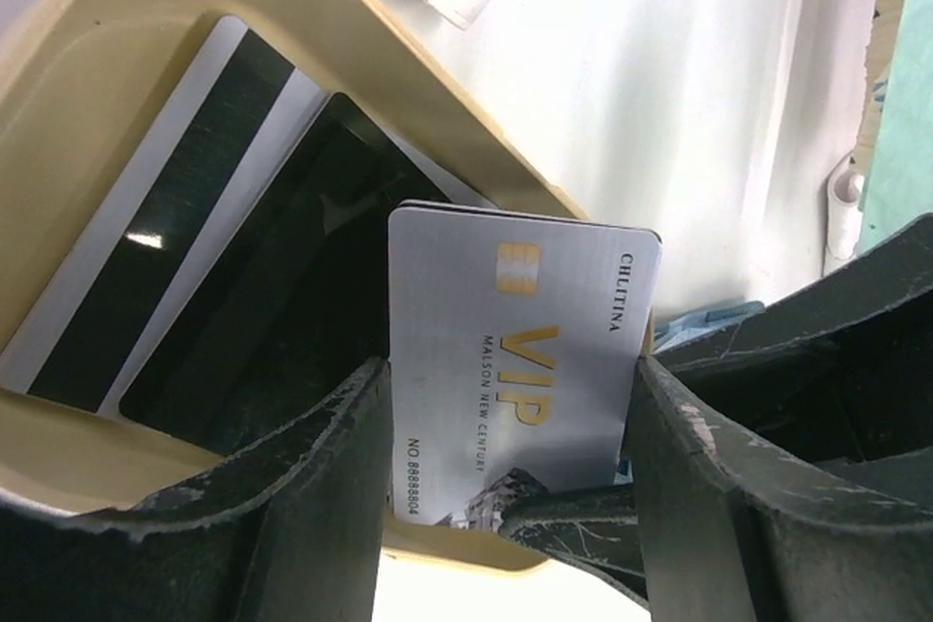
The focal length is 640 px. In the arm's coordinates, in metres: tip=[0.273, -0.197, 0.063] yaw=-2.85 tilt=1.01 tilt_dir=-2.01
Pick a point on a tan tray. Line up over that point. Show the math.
Tan tray: pixel (21, 160)
Spot straight below the gripper: (512, 371)
Offset right in the image: about -0.078 m
Offset up in the image: about 0.049 m
Image right, in the arm's axes = (cos(yaw), sin(yaw)) = (cos(-2.85), sin(-2.85)) = (-0.958, -0.287)
Image up, in the arm's axes = (-sin(yaw), cos(yaw)) = (0.287, -0.958)
Move = offset right * image right + offset up * image up = -0.078 * (-0.958, -0.287) + 0.049 * (0.287, -0.958) = (0.089, -0.025) m
Goal = tip + move = (0.273, -0.197) + (0.089, -0.025) = (0.362, -0.222) m
Distance to move = sqrt(0.089^2 + (-0.025)^2) = 0.092 m
Already lined up (within 0.02 m)? 0.092 >= 0.02, so no
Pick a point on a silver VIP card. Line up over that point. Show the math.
Silver VIP card: pixel (521, 290)
Spot straight below the gripper: (512, 371)
Offset right in the image: about -0.007 m
Offset up in the image: about 0.022 m
Image right, in the arm's axes = (cos(yaw), sin(yaw)) = (cos(-2.85), sin(-2.85)) = (-0.958, -0.287)
Image up, in the arm's axes = (-sin(yaw), cos(yaw)) = (0.287, -0.958)
Move = offset right * image right + offset up * image up = -0.007 * (-0.958, -0.287) + 0.022 * (0.287, -0.958) = (0.013, -0.019) m
Goal = tip + move = (0.273, -0.197) + (0.013, -0.019) = (0.286, -0.216) m
Distance to move = sqrt(0.013^2 + (-0.019)^2) = 0.023 m
Already lined up (within 0.02 m)? 0.023 >= 0.02, so no
